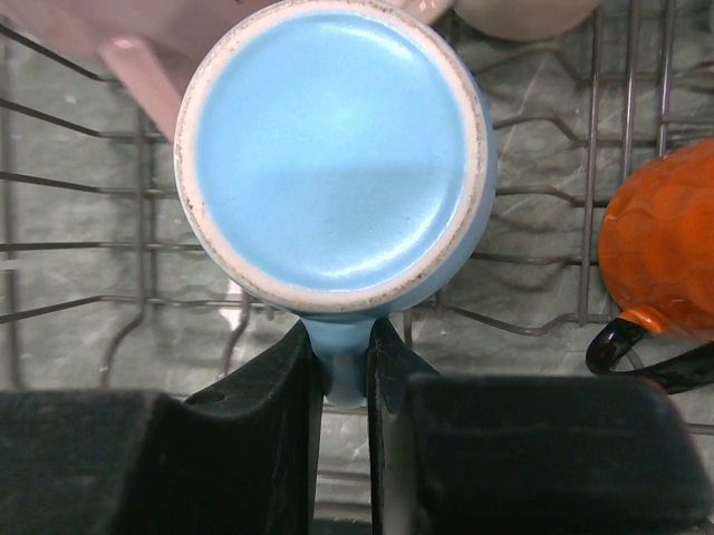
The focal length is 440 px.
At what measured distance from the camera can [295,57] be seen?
0.300 feet

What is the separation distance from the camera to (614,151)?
214mm

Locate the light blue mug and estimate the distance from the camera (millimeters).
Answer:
[336, 156], 91 millimeters

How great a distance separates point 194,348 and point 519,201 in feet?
0.620

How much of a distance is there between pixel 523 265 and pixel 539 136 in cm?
6.5

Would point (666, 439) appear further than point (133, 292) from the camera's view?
No

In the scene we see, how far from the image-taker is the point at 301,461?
84 millimetres

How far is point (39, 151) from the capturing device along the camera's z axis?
0.783ft

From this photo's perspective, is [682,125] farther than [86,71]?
No

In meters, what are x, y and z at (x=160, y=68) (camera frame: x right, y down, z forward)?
(-0.068, -0.065, 0.143)

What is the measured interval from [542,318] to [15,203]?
293 millimetres

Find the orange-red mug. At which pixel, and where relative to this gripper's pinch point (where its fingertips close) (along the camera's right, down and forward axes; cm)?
(658,246), offset (11.0, -2.3, 0.9)

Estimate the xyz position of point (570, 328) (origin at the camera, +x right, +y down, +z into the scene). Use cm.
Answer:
(10.5, 3.3, 22.2)

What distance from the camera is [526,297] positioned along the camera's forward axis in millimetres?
223

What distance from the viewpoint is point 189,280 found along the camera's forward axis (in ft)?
0.778

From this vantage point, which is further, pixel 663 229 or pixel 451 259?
pixel 663 229

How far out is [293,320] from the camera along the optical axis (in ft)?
0.767

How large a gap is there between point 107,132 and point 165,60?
11.4cm

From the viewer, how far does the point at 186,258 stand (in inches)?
9.30
